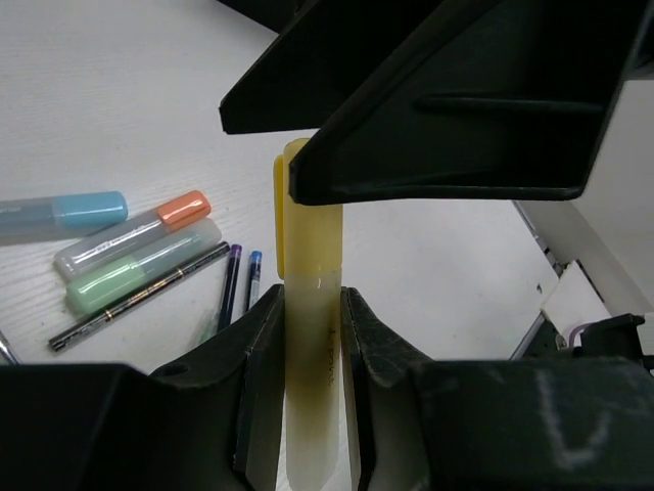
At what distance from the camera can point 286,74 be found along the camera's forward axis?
152 mm

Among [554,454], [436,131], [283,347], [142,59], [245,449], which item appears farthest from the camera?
[142,59]

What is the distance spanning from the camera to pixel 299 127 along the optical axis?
0.538 feet

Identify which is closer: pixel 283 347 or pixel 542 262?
pixel 283 347

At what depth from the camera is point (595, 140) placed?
103 mm

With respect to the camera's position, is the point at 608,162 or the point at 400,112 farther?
the point at 608,162

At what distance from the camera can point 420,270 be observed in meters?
0.472

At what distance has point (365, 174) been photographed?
9.7cm

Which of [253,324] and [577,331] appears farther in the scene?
[577,331]

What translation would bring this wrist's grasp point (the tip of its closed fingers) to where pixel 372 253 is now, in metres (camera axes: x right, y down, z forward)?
(0.052, -0.014, 0.287)

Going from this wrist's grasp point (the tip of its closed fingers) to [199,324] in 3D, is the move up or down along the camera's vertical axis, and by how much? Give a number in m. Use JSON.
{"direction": "down", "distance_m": 0.039}

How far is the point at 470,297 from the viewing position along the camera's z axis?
50.8cm

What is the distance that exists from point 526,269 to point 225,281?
48.7cm

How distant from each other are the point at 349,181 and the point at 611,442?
0.247 ft

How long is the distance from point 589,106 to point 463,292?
1.393ft

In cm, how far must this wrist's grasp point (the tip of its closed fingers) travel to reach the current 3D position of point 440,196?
6.4

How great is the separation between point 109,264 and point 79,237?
3.4 centimetres

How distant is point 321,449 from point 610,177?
71.8 centimetres

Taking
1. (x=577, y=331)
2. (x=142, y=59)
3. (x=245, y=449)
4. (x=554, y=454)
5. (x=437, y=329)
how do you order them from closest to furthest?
(x=554, y=454)
(x=245, y=449)
(x=142, y=59)
(x=437, y=329)
(x=577, y=331)

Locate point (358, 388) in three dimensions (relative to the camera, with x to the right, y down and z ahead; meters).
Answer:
(0.005, 0.026, 0.075)

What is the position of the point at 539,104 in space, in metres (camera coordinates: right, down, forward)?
(0.053, -0.037, 0.101)

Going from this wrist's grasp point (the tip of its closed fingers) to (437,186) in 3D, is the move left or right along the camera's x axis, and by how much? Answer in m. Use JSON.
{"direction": "right", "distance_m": 0.034}

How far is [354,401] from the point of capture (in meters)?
0.084

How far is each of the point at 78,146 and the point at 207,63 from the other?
0.547 ft

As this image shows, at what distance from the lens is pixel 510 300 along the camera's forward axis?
1.829 feet

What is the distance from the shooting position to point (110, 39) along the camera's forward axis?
35.1cm

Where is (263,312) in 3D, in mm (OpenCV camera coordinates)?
(-19, 17, 112)
